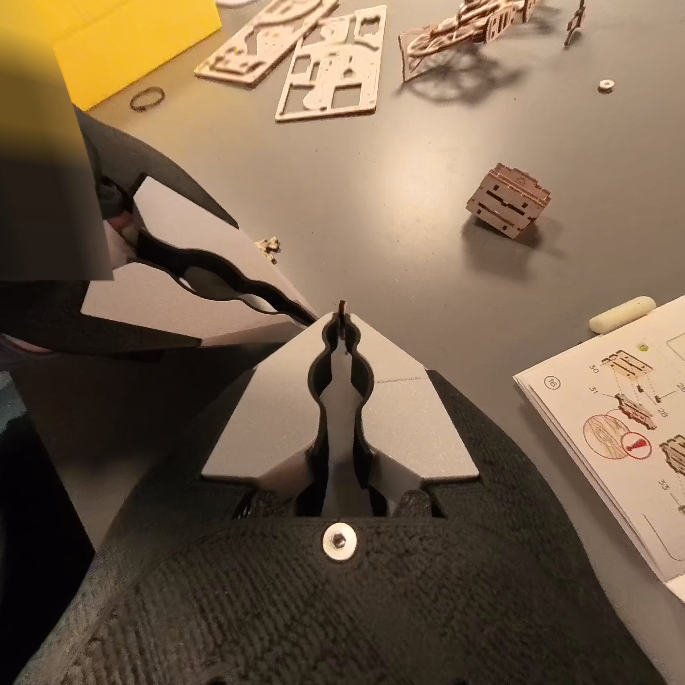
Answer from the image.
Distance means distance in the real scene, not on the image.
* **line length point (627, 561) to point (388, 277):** 16.5 centimetres
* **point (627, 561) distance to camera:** 11.2 centimetres
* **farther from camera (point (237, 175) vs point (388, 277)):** point (237, 175)
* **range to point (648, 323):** 13.6 centimetres
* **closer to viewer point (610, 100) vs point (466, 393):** point (466, 393)
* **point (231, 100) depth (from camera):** 28.5 centimetres
